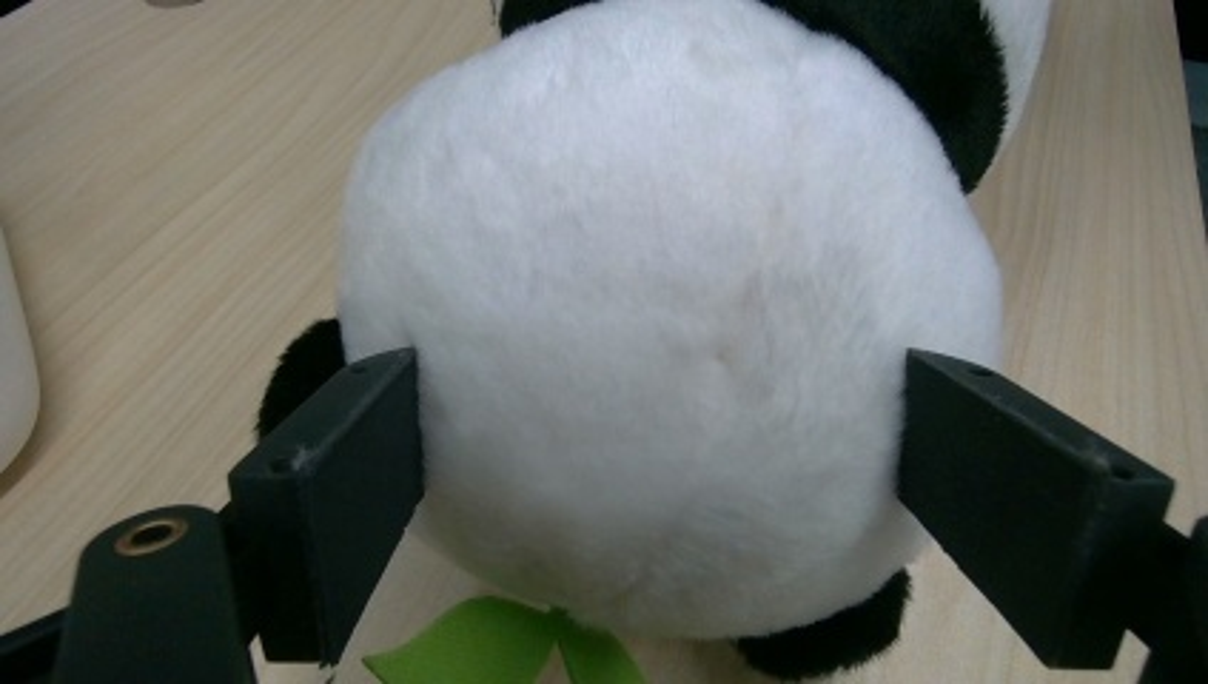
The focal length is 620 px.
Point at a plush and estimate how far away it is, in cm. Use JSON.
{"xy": [670, 286], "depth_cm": 7.9}
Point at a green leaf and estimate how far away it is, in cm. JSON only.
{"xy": [485, 642], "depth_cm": 15.1}
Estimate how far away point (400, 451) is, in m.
0.084
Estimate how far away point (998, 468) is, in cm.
6.9
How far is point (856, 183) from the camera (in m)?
0.082
